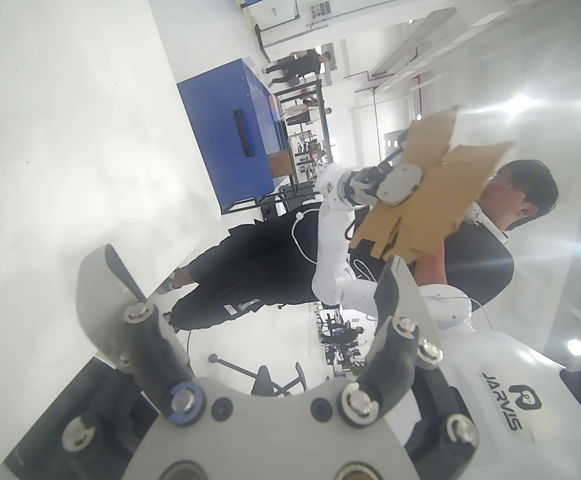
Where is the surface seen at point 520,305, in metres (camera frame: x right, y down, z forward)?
(4.101, 1.156, 4.124)

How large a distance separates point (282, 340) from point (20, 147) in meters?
3.69

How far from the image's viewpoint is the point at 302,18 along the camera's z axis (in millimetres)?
4859

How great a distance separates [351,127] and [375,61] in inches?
71.03

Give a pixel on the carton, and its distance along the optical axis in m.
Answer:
(436,193), 0.263 m

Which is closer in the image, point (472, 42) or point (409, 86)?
point (472, 42)

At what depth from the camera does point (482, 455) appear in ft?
0.79

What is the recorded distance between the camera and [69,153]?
10.92 inches

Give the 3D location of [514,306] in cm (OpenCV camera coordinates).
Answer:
(405.4, 120.2, 420.6)

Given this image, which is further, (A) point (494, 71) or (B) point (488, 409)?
(A) point (494, 71)

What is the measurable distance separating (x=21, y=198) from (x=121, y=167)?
0.538 ft

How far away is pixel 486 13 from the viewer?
12.308 ft

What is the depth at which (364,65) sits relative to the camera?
641.7cm

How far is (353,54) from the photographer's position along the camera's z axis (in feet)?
20.54

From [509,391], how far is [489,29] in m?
6.93

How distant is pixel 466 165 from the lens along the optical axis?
252 mm

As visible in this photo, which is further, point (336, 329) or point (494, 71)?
point (336, 329)

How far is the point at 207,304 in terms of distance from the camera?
1003 mm
